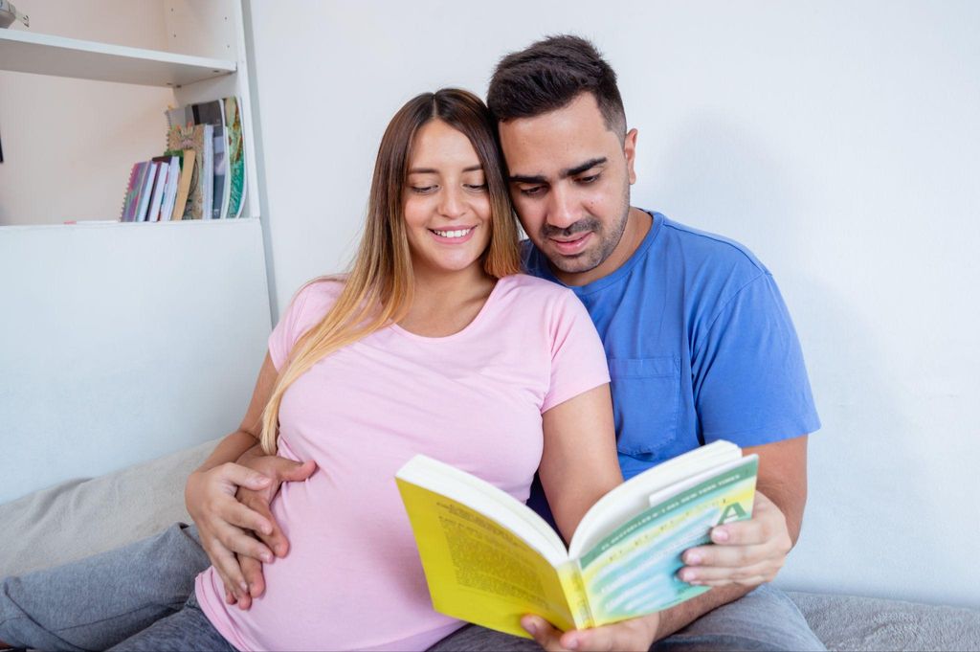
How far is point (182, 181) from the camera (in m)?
1.902
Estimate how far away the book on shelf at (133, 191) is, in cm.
186.8
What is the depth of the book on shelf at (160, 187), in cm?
183.8
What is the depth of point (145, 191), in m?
1.836
